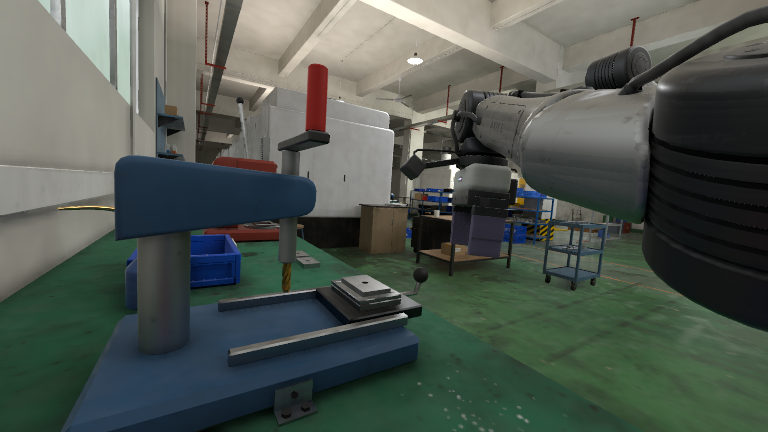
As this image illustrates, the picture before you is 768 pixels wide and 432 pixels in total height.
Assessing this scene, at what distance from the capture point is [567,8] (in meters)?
6.083

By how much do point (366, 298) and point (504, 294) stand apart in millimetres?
3346

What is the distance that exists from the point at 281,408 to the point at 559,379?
82.39 inches

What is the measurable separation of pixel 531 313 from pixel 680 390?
1.137 meters

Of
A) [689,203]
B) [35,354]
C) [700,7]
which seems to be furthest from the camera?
[700,7]

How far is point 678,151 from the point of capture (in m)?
0.116

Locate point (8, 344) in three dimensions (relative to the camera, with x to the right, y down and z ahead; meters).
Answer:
(-0.506, 0.173, 0.399)

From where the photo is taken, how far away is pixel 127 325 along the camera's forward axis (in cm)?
39.1

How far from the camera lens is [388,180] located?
18.677 ft

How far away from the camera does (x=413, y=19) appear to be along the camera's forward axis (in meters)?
5.310

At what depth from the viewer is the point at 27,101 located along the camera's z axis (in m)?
0.606

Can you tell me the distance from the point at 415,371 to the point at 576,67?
9.449 meters

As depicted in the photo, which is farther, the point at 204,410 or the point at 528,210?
the point at 528,210

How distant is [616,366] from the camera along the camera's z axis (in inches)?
79.60

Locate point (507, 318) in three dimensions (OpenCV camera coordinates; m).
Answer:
(1.129, 0.937, 2.711)

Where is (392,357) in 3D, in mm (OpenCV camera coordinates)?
(11, 186, 390)

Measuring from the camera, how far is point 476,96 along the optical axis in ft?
1.258

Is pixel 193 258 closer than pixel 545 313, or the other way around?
pixel 193 258

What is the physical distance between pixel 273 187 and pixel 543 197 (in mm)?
8378

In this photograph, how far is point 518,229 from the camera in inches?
285.74

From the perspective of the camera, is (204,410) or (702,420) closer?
(204,410)

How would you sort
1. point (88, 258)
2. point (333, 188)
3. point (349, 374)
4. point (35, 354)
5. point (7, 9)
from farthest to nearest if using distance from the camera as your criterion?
point (333, 188) → point (88, 258) → point (7, 9) → point (35, 354) → point (349, 374)

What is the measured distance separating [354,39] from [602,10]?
18.380ft
